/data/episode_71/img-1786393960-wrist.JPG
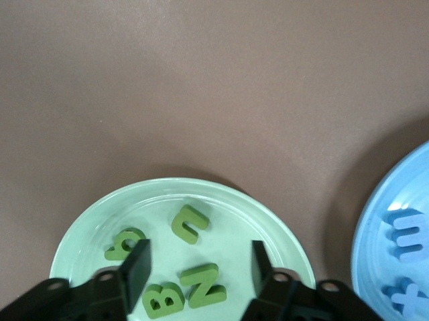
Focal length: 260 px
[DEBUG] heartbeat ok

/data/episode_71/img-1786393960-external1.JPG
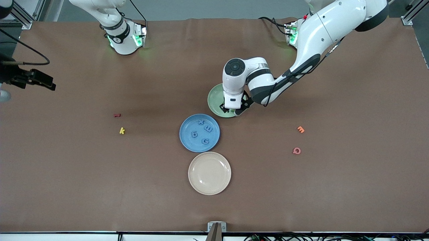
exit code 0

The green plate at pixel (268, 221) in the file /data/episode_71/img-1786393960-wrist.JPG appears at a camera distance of 184 mm.
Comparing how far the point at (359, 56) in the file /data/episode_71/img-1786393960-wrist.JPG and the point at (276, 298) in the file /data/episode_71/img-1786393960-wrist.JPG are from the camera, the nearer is the point at (276, 298) in the file /data/episode_71/img-1786393960-wrist.JPG.
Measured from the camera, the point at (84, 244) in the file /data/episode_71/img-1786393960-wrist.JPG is 195 mm away.
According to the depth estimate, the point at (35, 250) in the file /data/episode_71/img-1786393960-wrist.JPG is 216 mm from the camera.
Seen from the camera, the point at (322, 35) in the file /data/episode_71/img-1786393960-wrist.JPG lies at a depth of 183 mm.
